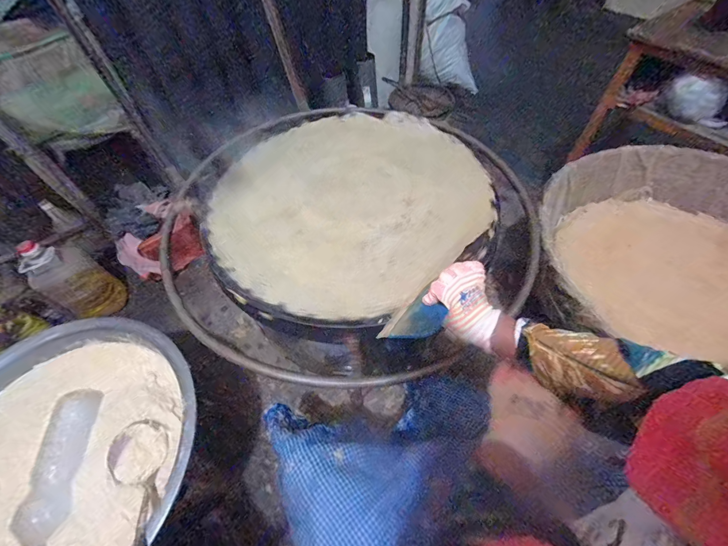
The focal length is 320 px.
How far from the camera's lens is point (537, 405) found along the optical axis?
390 mm

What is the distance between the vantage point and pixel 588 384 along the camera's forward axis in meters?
0.367

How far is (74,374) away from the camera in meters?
0.701

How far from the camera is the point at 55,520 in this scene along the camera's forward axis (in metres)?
0.567

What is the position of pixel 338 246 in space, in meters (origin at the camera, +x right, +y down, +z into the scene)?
(-0.051, -0.053, 0.638)

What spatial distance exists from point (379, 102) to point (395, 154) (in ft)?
2.721

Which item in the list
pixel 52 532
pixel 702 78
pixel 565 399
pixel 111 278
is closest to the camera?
pixel 565 399

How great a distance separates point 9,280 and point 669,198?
1.891 m

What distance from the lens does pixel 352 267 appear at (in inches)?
24.07

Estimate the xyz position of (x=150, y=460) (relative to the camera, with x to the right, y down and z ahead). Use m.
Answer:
(-0.410, 0.360, 0.615)

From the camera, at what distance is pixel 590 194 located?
39.66 inches

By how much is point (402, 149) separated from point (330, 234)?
0.322 m

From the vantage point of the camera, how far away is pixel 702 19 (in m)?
0.708

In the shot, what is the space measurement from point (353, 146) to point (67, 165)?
3.022 ft

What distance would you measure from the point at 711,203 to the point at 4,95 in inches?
75.16

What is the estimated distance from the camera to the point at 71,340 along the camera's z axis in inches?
29.04

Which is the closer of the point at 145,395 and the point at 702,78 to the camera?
the point at 145,395

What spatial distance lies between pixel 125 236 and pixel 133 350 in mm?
538

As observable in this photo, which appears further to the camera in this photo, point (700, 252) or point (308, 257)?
point (700, 252)

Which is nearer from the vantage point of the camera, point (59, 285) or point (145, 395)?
point (145, 395)

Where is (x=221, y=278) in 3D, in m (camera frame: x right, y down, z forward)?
(-0.265, 0.009, 0.598)

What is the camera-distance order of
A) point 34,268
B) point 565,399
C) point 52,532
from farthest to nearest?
point 34,268 > point 52,532 > point 565,399

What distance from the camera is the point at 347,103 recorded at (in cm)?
127.7
